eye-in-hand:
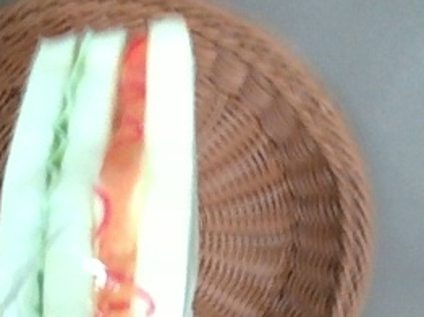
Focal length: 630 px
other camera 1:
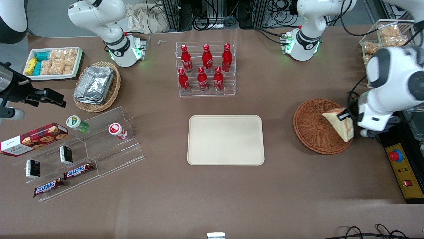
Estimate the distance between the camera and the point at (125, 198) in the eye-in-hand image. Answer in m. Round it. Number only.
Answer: 0.16
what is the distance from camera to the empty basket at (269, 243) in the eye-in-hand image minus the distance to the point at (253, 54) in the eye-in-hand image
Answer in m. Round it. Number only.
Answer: 0.07
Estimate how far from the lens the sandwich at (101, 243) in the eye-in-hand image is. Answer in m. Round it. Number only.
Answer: 0.15
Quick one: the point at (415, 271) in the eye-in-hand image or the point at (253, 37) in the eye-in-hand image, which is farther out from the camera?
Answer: point at (415, 271) in the eye-in-hand image
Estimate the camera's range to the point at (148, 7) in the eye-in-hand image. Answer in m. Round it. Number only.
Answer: 0.33
